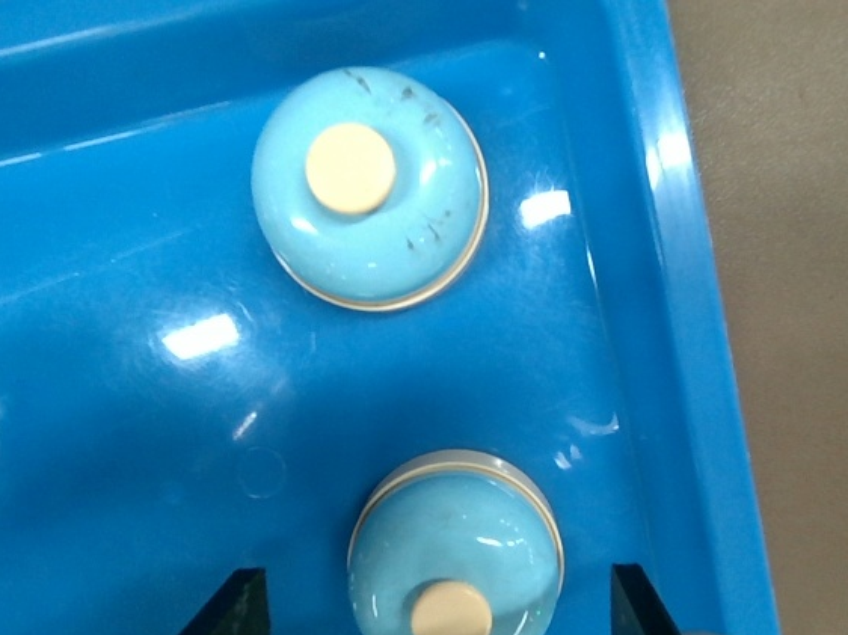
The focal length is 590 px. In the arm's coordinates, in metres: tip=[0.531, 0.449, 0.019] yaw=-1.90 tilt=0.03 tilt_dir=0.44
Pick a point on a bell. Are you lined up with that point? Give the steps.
Bell: pixel (457, 570)
Where the gripper would land: (438, 576)
Offset right in the picture ≈ 0.007 m
Offset up in the picture ≈ 0.009 m
Picture right, in the arm's axes = (cos(yaw), sin(yaw)) = (cos(-1.90), sin(-1.90)) = (-0.323, -0.946)
Picture up, in the arm's axes = (-sin(yaw), cos(yaw)) = (0.946, -0.323)
Move = offset right × picture right + offset up × picture up = 0.007 × (-0.323, -0.946) + 0.009 × (0.946, -0.323) = (0.006, -0.010) m
New position = tip + move = (0.531, 0.449) + (0.006, -0.010) = (0.537, 0.439) m
Length of the move = √(0.006² + (-0.010)²) = 0.012 m
Lined up (within 0.02 m)? 0.012 < 0.02, so yes
